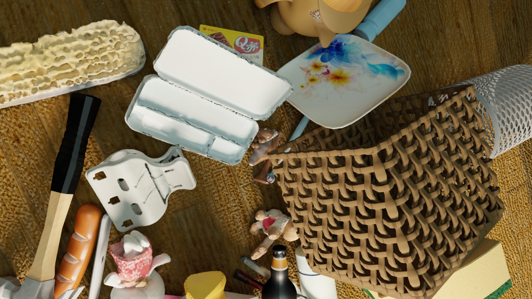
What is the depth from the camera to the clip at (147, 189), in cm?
59.3
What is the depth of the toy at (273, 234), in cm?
67.6
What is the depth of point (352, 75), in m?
0.628
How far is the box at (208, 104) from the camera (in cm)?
58.3
